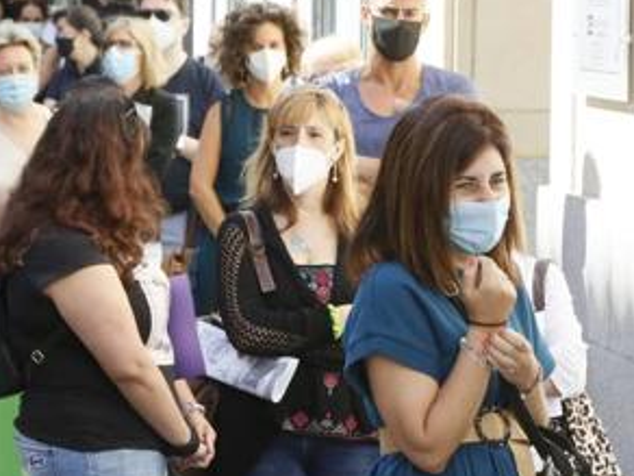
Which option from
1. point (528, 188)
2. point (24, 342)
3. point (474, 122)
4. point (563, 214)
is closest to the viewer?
point (474, 122)

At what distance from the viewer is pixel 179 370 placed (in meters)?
10.7

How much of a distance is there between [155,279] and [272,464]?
55 centimetres

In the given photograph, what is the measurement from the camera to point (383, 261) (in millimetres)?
8068

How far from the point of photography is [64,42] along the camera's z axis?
65.1ft

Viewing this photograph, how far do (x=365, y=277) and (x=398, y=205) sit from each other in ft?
0.64

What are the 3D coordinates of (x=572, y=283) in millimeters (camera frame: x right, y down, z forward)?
(734, 131, 12365)

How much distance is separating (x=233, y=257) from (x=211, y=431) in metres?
0.50

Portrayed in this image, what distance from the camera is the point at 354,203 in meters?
11.2

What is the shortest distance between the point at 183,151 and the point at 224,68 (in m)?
2.05

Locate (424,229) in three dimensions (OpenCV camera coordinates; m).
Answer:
(0.20, -0.02, 7.96)

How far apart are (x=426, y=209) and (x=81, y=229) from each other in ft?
7.11

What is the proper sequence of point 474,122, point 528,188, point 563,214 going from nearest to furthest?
point 474,122 < point 563,214 < point 528,188

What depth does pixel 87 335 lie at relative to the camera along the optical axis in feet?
32.5

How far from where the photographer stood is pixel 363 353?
7928 millimetres

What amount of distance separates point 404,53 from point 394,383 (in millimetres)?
5773

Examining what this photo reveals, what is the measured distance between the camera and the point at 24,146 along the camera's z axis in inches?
582

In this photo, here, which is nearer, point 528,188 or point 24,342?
point 24,342

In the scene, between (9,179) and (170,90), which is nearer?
(9,179)

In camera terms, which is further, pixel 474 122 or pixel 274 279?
pixel 274 279

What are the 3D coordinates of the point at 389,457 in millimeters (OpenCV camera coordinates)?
(137, 413, 8101)

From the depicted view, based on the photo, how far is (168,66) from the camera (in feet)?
57.7

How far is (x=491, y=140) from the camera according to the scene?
803cm
